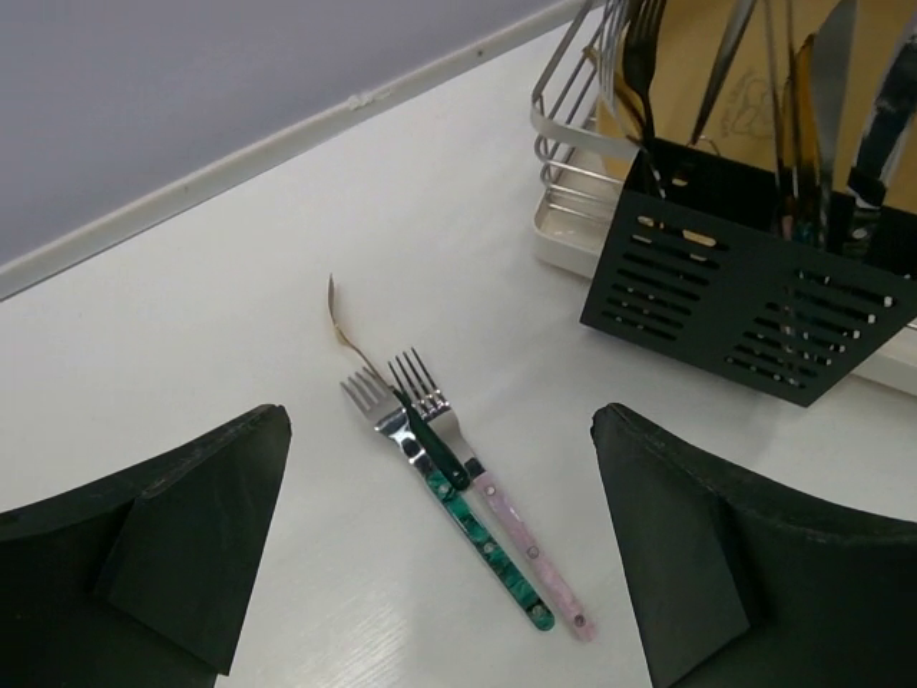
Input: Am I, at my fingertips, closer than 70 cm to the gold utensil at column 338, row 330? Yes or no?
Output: Yes.
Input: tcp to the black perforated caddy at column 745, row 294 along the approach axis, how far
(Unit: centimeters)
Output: 13.1 cm.
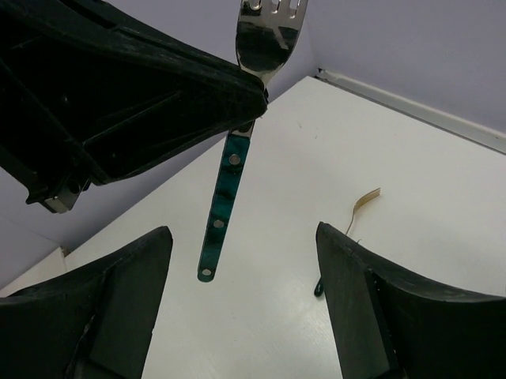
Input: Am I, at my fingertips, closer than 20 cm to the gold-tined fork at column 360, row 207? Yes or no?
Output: No.
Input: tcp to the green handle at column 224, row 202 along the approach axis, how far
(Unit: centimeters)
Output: 2.6 cm.
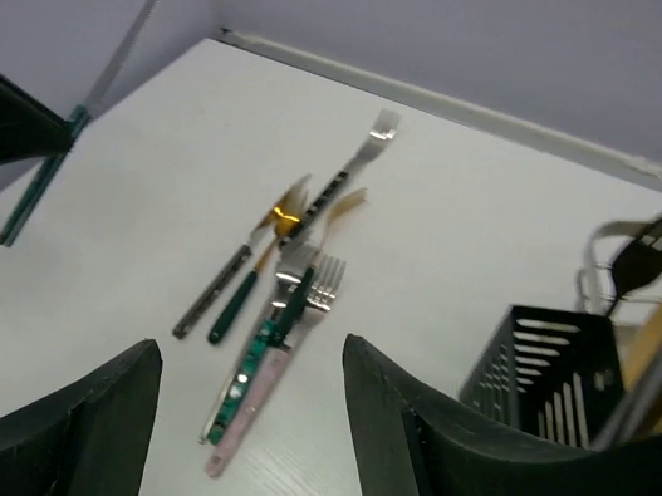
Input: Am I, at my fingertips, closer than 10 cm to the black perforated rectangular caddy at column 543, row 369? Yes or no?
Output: No.
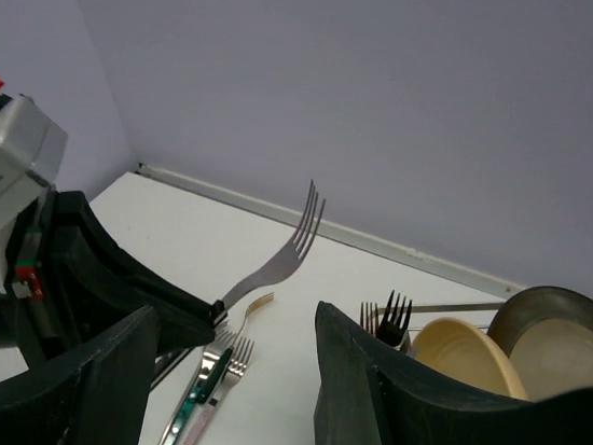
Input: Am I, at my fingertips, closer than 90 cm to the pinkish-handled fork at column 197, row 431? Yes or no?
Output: Yes.
